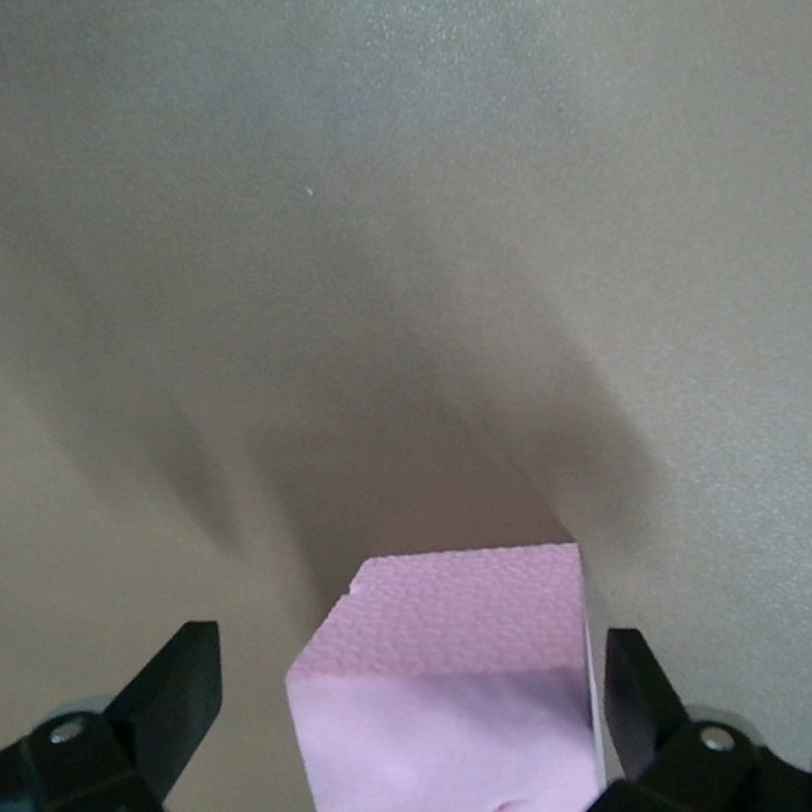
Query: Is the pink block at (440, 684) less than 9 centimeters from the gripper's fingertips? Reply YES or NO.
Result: YES
